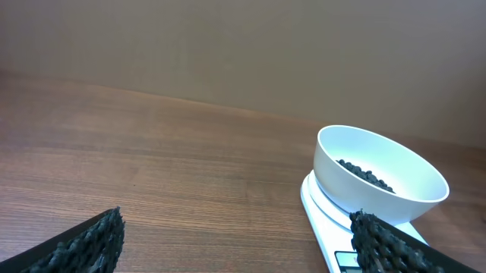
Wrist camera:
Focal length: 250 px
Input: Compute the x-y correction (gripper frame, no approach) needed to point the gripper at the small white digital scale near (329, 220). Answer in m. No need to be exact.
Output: 0.11 m right, 0.16 m down
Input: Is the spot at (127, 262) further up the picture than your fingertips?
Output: No
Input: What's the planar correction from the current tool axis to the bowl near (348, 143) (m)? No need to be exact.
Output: 0.17 m right, 0.11 m down
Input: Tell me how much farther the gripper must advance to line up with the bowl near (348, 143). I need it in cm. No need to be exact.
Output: Roughly 28 cm
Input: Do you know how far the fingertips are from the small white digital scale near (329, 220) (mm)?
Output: Roughly 258 mm
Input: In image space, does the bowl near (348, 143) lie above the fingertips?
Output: Yes
